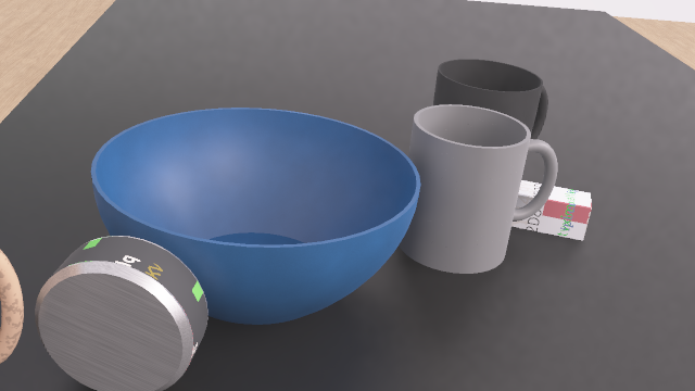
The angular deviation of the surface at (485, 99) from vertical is 0°.
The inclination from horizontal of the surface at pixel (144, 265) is 22°.
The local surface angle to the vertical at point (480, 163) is 0°.
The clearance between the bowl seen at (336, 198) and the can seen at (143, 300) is 0.3 centimeters.
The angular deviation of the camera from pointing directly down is 64°.
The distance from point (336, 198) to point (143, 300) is 22.5 centimeters.
